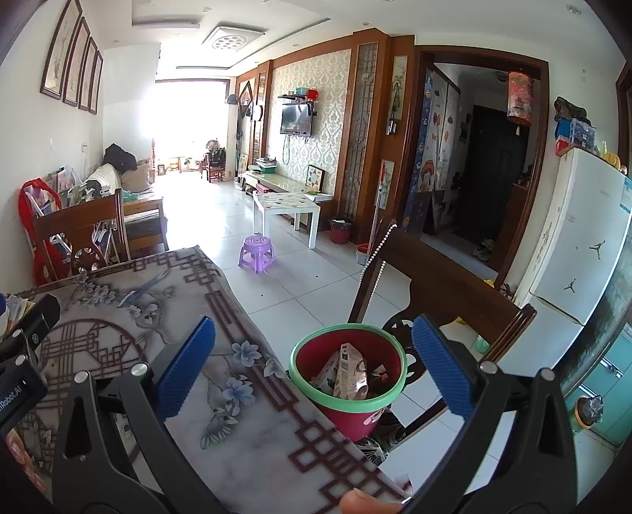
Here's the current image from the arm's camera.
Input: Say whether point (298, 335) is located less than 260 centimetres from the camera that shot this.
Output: yes
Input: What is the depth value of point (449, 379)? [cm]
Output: approximately 7.1 centimetres
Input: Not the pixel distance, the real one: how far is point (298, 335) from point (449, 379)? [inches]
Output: approximately 57.0 inches
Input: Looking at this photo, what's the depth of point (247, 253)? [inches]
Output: approximately 78.9 inches
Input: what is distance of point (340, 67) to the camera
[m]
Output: approximately 2.262 metres
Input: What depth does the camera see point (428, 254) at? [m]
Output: approximately 0.490 metres
